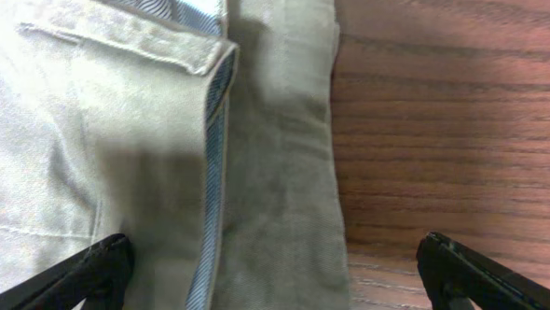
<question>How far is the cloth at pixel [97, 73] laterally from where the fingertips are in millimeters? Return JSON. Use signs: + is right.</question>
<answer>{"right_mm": -62}</answer>
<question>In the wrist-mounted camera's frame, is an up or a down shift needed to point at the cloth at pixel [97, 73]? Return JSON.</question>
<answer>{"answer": "up"}</answer>
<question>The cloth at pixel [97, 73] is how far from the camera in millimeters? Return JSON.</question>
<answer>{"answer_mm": 105}</answer>
